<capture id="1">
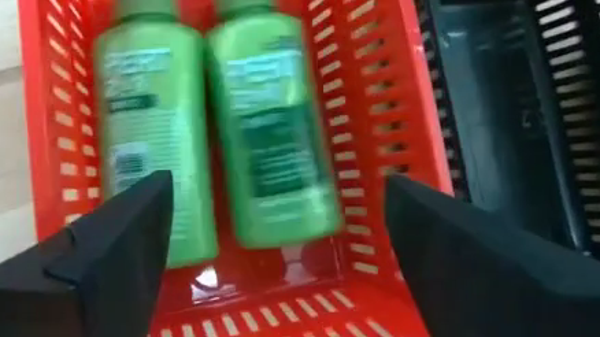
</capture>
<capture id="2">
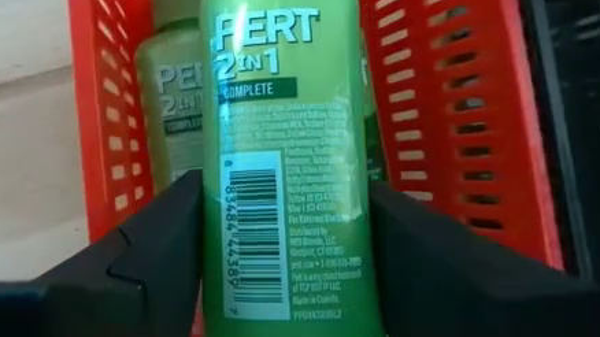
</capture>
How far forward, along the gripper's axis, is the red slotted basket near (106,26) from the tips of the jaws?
0.5 inches.
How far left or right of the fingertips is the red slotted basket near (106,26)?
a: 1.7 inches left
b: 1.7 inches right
a
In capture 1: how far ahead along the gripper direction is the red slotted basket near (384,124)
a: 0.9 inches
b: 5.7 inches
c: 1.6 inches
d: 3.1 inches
c
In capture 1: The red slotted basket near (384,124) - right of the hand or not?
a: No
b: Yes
b
